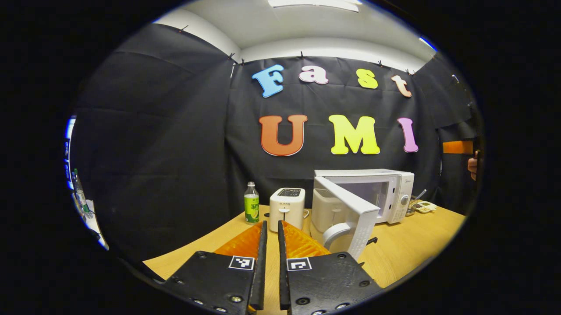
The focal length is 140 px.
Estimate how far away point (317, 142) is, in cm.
83.5
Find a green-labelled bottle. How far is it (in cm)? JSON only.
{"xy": [251, 203], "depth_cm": 50.9}
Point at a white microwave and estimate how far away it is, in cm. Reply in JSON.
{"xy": [385, 192], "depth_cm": 41.7}
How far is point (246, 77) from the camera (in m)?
0.953
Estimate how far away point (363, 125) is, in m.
0.792
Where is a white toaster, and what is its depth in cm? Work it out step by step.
Position in the image: (287, 205)
Endpoints: (269, 209), (304, 211)
Apparent span = √((304 - 269)² + (211 - 209)²) = 35 px
Physical span ≈ 11.9 cm
Distance = focal length × physical span / apparent span = 140 × 11.9 / 35 = 47.6 cm
